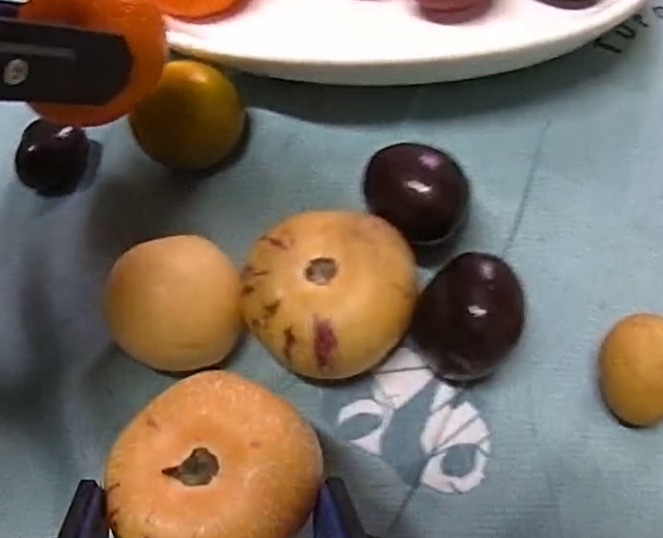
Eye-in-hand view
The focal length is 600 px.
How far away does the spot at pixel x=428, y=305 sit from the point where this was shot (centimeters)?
14.7
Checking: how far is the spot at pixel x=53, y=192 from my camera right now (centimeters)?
20.7
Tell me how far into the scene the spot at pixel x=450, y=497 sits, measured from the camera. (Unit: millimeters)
142
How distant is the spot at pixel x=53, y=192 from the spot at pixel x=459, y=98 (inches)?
6.1
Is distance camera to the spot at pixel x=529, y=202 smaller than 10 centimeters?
nope
